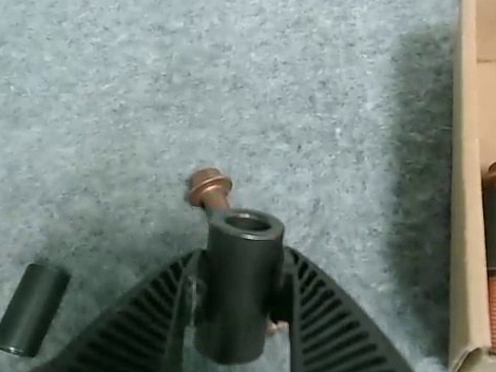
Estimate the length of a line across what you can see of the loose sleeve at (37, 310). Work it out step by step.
Actual span ≈ 1.8 cm
Edges: (11, 299), (53, 318)
Span in pixels = sqrt((53 - 11)^2 + (318 - 299)^2) = 46 px
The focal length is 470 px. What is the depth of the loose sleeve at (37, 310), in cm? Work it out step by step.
Distance = focal length * actual span / span in pixels = 470 * 1.8 / 46 = 18.4 cm
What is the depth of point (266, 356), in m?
0.174
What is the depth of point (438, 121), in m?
0.218
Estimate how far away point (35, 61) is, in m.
0.289
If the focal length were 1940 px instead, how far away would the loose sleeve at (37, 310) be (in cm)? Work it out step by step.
Distance = focal length * actual span / span in pixels = 1940 * 1.8 / 46 = 75.9 cm
